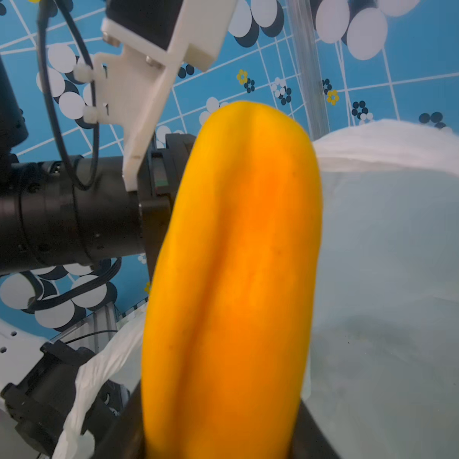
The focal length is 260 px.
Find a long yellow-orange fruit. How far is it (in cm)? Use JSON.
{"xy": [228, 321], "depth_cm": 6.1}
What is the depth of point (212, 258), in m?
0.062
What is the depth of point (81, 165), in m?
0.140
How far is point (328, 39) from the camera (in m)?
0.638
